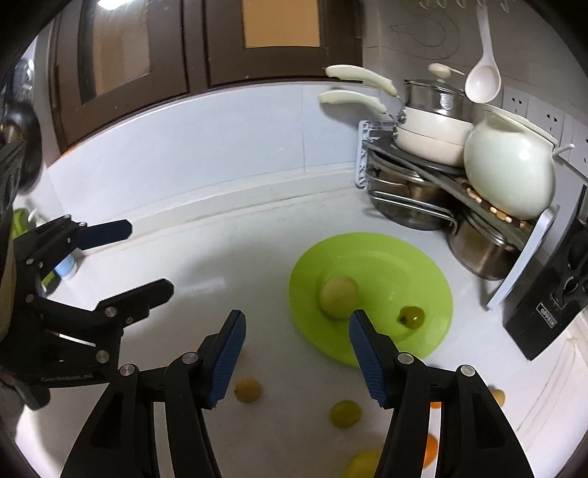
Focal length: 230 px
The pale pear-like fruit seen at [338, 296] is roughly 4.5 cm across.
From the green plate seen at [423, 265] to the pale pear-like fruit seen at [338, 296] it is 15.8 cm.
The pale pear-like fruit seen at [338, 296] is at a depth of 24.3 cm.
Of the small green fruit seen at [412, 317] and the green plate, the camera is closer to the small green fruit.
